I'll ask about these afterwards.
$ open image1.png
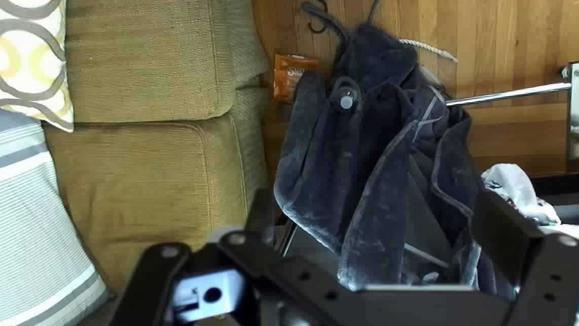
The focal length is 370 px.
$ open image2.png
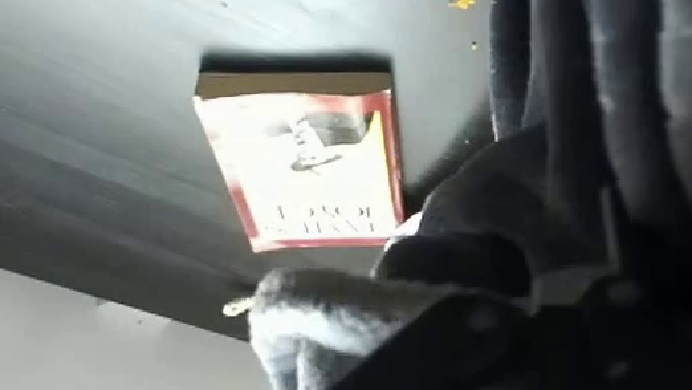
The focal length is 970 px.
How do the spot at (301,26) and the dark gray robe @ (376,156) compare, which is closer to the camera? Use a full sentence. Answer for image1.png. For the spot at (301,26) versus the dark gray robe @ (376,156), closer to the camera is the dark gray robe @ (376,156).
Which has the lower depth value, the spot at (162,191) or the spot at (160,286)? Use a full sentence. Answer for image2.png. Of the two, the spot at (162,191) and the spot at (160,286), the one nearest the camera is the spot at (162,191).
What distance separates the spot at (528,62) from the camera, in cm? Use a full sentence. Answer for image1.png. The range from the camera to the spot at (528,62) is 99.3 cm.
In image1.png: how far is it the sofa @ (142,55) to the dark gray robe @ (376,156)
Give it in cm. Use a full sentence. The dark gray robe @ (376,156) lies at a distance from the sofa @ (142,55) of about 52.7 cm.
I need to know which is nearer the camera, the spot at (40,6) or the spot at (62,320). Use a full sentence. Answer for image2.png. Out of the spot at (40,6) and the spot at (62,320), closest to the camera is the spot at (40,6).
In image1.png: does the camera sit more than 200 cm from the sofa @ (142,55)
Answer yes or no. no
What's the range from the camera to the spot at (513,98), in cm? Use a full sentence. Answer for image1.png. Seen from the camera, the spot at (513,98) lies at a depth of 103.0 cm.
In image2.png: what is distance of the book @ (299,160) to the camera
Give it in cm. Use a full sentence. From where the picture was taken, the book @ (299,160) is about 58.5 cm away.
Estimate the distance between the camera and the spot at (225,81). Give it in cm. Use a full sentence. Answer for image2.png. Relative to the camera, the spot at (225,81) sits at a depth of 54.7 cm.
